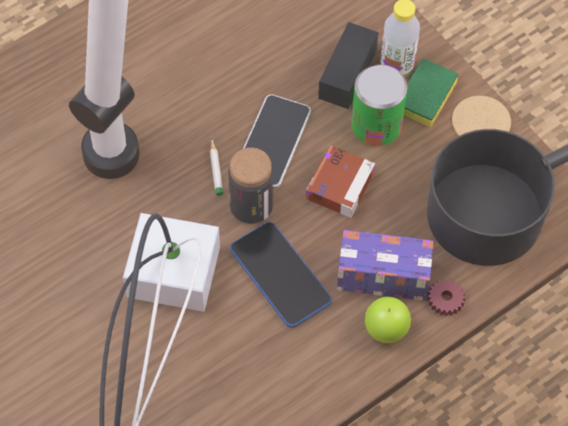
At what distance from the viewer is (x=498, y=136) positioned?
219.0cm

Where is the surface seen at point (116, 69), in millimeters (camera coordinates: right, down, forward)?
(-216, -186, 2017)

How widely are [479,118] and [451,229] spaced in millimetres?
237

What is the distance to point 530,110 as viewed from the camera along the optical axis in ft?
10.206

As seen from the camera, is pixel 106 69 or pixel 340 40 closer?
pixel 106 69

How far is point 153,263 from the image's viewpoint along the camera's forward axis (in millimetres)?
2108

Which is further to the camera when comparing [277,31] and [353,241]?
[277,31]

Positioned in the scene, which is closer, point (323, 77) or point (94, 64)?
point (94, 64)

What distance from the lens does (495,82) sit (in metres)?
3.142

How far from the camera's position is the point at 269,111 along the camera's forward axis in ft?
7.525

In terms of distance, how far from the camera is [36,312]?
2.144m

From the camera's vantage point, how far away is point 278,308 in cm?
214.1

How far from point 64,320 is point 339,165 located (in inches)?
17.58

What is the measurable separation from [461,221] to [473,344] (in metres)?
0.699

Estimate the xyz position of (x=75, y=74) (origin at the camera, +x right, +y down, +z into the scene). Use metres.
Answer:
(-0.312, -0.207, 2.331)

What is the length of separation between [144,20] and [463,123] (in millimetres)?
513

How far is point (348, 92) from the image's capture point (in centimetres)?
226.6
